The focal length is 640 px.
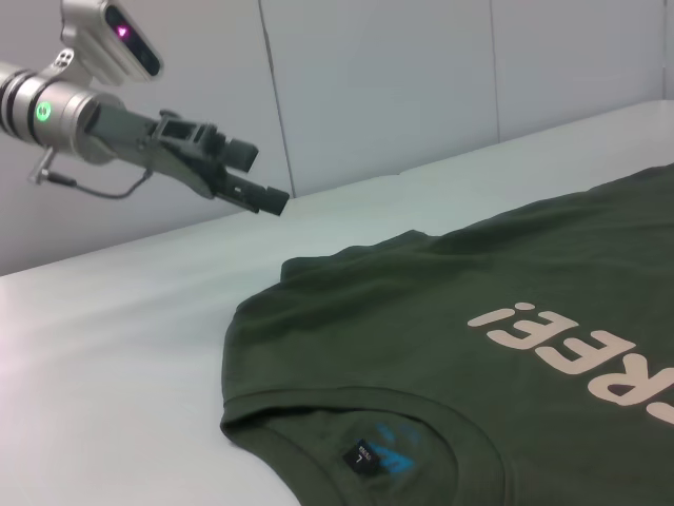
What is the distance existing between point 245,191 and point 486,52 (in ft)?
2.207

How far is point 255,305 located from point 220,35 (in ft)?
1.563

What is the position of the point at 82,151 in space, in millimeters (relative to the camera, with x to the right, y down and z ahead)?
(-198, -79, 489)

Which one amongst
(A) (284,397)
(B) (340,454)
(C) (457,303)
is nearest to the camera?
(B) (340,454)

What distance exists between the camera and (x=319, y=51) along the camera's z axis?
0.907m

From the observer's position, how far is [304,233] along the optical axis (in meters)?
0.728

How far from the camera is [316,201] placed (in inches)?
34.36

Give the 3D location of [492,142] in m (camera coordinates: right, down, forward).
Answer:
(0.252, -0.189, 1.078)

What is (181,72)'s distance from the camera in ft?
2.731

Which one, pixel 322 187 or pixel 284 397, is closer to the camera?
pixel 284 397

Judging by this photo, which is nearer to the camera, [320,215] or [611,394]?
[611,394]

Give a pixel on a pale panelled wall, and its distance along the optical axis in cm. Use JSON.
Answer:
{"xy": [401, 84], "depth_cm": 97.7}

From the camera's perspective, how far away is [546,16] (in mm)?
1065

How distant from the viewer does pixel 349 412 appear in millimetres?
350

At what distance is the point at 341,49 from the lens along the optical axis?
920 mm

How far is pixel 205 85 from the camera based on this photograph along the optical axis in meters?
0.849

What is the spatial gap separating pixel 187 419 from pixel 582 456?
0.218m

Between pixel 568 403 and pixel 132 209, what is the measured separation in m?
0.654
